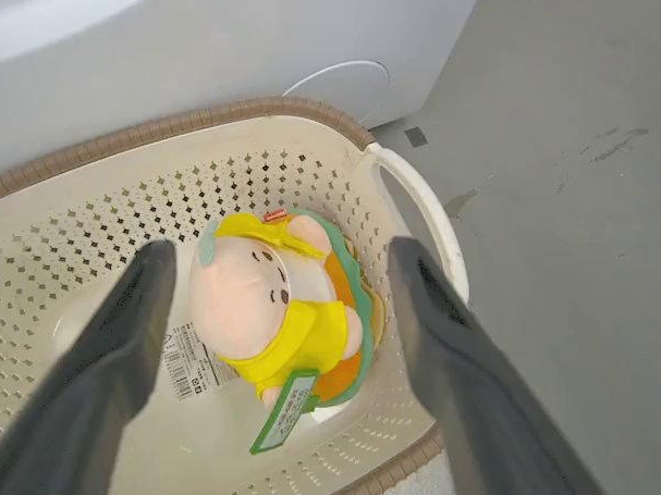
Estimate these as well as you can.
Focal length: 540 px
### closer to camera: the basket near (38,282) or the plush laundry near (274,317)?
Should be the plush laundry.

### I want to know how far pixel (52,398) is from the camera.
I'd estimate 71 mm.

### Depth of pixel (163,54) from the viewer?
285 mm, roughly.

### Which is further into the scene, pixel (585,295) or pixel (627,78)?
Pixel (627,78), I'd say.

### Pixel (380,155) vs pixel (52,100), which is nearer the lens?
The nearer one is pixel (52,100).

